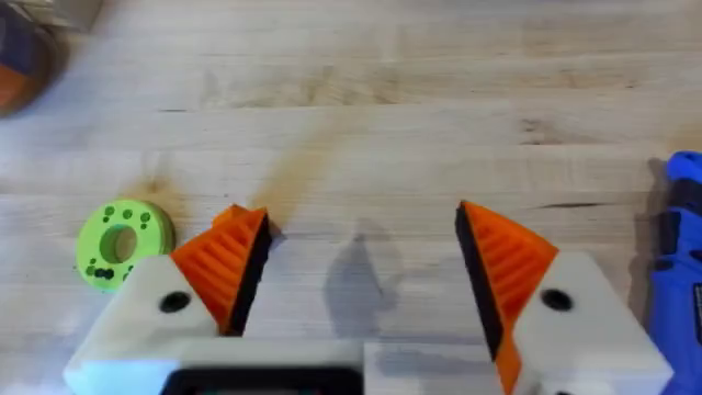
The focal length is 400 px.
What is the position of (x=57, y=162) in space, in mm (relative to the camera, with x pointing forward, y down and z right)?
(429, -31, -319)

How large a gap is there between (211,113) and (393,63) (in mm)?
198

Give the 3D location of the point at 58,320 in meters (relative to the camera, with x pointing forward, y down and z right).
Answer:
(0.388, 0.125, -0.287)

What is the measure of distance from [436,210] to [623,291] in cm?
17.1

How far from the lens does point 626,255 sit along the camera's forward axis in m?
0.35

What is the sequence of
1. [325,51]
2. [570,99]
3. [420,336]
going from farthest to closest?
1. [325,51]
2. [570,99]
3. [420,336]

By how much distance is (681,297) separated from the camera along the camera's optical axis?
0.30 metres

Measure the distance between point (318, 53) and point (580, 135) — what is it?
272mm

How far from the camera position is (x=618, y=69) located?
38.7cm

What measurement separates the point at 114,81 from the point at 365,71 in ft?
0.92

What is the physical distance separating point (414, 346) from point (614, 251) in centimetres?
19.3

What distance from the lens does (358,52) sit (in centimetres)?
42.1

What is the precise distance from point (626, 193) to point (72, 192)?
0.54 m

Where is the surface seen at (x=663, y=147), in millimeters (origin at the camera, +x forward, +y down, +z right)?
(365, -40, 280)

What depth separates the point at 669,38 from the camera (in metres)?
0.39

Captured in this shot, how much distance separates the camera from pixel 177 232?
39.7cm

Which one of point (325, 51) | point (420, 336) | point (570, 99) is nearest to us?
point (420, 336)

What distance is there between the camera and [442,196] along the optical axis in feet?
1.24

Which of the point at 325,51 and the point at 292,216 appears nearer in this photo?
the point at 292,216

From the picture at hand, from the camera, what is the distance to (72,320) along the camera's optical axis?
386 millimetres

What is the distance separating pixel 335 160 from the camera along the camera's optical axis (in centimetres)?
39.6
